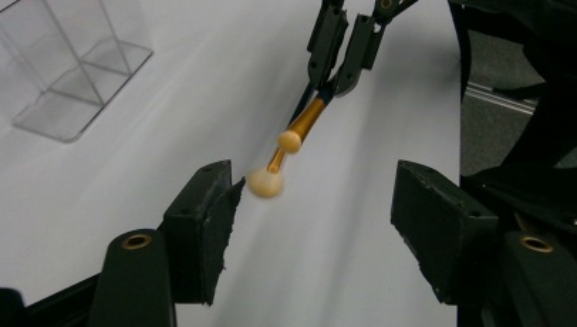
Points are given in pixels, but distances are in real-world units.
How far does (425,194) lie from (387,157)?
0.191 m

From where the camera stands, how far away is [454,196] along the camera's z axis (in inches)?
2.94

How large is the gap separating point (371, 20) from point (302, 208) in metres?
0.138

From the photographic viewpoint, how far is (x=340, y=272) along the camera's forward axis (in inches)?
8.26

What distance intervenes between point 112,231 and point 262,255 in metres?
0.104

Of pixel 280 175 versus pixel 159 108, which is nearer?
pixel 280 175

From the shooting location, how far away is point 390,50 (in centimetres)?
34.7

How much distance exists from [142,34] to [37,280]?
0.217m

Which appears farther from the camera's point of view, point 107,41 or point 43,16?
point 107,41

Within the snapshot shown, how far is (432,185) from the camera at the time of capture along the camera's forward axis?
0.080 metres

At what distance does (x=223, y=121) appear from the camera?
27.0 cm

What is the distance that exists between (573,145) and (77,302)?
54.8 centimetres

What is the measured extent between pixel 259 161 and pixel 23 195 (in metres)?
0.170

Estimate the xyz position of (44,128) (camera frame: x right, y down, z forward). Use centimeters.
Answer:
(-19.4, -2.8, 24.3)

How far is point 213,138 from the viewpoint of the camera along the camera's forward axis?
0.850 feet

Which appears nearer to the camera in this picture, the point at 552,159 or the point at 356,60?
the point at 356,60

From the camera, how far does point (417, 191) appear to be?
8.6 centimetres

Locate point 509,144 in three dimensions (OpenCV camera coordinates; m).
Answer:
(0.809, -0.070, 1.125)

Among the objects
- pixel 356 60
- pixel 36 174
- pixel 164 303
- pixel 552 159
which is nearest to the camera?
pixel 164 303

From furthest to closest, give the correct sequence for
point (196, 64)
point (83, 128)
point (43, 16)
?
point (196, 64)
point (83, 128)
point (43, 16)

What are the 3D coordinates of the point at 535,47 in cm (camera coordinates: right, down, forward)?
(27.2, -12.8, 33.9)

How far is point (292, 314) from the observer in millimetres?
193

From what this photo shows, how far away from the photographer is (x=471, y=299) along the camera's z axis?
0.072 m
